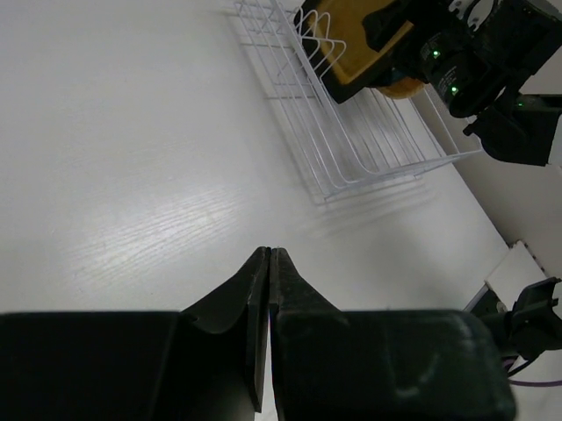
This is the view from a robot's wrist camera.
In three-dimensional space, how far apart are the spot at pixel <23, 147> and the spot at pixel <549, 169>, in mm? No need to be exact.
828

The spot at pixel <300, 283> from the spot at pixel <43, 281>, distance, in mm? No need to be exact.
303

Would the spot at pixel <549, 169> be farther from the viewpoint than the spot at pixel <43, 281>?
yes

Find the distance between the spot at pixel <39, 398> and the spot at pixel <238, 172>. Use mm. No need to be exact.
433

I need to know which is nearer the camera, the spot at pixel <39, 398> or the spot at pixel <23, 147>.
spot at pixel <39, 398>

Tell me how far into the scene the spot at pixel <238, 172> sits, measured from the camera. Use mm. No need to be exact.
455

